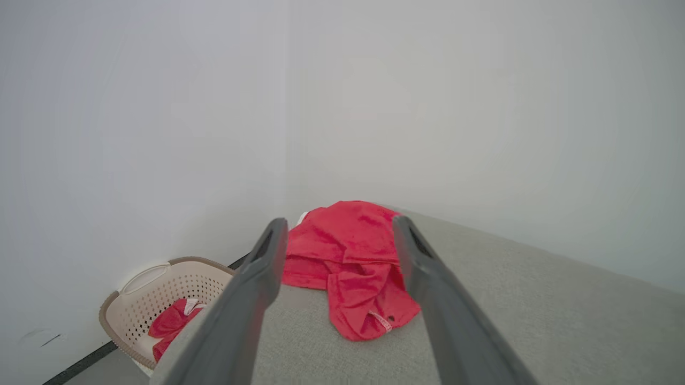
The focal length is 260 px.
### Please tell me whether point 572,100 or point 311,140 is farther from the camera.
Point 311,140.

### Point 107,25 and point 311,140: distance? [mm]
About 510 mm.

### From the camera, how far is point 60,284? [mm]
About 456 mm.

